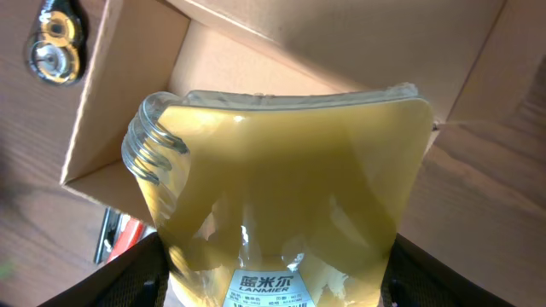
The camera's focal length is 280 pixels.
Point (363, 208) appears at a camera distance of 7 centimetres.
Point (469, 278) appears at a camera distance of 28 centimetres.
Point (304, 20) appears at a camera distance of 14 centimetres.
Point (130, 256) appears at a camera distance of 8 centimetres.
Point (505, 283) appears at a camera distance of 28 centimetres.
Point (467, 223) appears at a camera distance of 26 centimetres.
